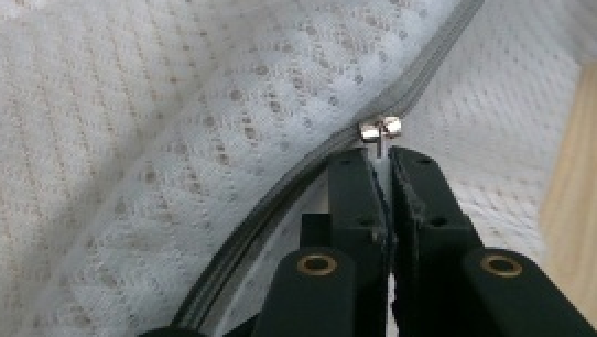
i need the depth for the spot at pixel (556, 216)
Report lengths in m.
0.156
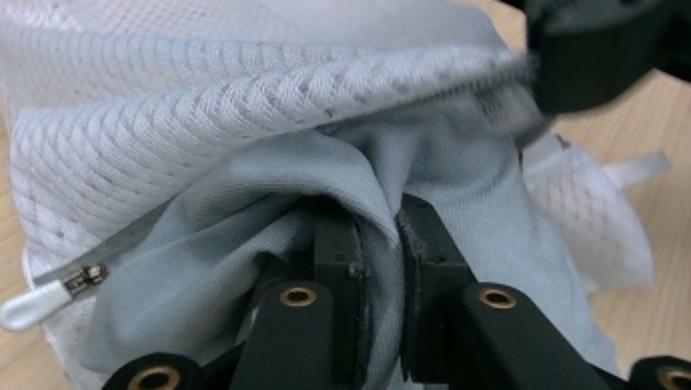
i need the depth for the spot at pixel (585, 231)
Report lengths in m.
0.201
